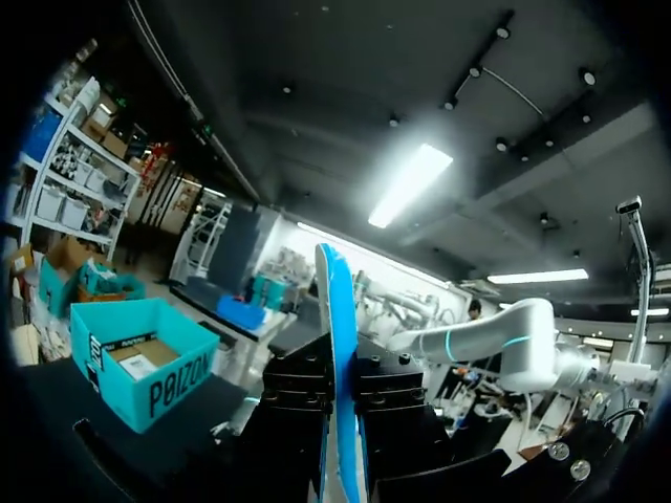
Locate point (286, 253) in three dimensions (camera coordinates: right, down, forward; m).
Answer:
(-1.134, -0.091, 4.507)

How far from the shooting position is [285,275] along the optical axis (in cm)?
436.8

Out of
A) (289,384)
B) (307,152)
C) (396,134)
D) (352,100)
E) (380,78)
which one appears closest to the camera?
(289,384)

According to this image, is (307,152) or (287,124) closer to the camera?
(287,124)

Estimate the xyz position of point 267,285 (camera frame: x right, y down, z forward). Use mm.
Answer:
(-637, 243, 1838)

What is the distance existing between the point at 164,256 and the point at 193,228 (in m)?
0.726

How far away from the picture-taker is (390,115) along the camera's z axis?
74.57 inches

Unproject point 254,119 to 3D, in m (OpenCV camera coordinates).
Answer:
(-1.268, -1.999, 2.592)

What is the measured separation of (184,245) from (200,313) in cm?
257.4

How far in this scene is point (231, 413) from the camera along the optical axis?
1.484ft

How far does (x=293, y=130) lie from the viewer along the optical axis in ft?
8.666

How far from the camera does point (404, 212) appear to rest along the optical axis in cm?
354.9

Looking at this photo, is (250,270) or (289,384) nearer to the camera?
(289,384)

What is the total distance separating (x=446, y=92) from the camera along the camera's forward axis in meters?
1.348

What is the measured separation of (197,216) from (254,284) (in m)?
2.476

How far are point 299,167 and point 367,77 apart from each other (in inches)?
88.14

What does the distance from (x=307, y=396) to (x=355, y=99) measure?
243.5 cm

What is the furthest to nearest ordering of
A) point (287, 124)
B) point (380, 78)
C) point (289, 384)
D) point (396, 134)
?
point (287, 124), point (396, 134), point (380, 78), point (289, 384)

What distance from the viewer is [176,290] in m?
1.184

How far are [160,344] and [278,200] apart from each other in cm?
441.1

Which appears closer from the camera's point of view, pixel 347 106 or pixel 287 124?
pixel 347 106

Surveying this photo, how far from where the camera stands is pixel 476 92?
3.869 ft

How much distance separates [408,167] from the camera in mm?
1910
